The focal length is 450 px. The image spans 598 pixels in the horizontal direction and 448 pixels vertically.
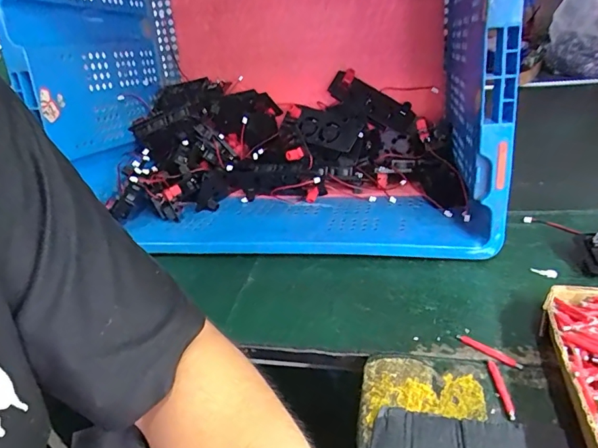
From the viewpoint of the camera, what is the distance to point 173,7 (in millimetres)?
784

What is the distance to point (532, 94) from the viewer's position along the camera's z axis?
1.243 metres

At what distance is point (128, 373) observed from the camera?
10.34 inches

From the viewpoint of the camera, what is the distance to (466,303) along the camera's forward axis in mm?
460

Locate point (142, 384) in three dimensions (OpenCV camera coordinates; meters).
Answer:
(-0.094, 0.096, 0.270)

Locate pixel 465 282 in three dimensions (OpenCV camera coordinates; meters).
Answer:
(0.182, 0.064, 0.493)

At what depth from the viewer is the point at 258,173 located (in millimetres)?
725

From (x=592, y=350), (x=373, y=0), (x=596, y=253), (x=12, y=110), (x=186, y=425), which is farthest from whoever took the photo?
(x=373, y=0)

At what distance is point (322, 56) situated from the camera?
0.755 metres

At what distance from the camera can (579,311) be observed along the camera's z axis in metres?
0.383

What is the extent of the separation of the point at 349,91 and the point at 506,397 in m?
0.539

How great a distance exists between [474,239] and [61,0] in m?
0.615

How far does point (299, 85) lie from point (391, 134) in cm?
17.8

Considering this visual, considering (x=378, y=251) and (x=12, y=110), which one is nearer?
(x=12, y=110)

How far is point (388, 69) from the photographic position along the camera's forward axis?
0.720 m

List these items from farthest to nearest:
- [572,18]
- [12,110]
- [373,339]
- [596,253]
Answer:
[572,18]
[596,253]
[373,339]
[12,110]

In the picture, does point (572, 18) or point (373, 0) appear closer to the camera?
point (373, 0)

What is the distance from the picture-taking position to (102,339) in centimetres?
25.1

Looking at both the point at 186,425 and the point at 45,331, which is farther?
the point at 186,425

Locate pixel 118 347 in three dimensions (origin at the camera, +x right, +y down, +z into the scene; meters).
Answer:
(-0.103, 0.070, 0.258)

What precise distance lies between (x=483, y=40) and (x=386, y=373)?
1.088 feet

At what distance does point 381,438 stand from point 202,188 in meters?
0.473

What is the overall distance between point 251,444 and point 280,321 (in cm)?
22.9
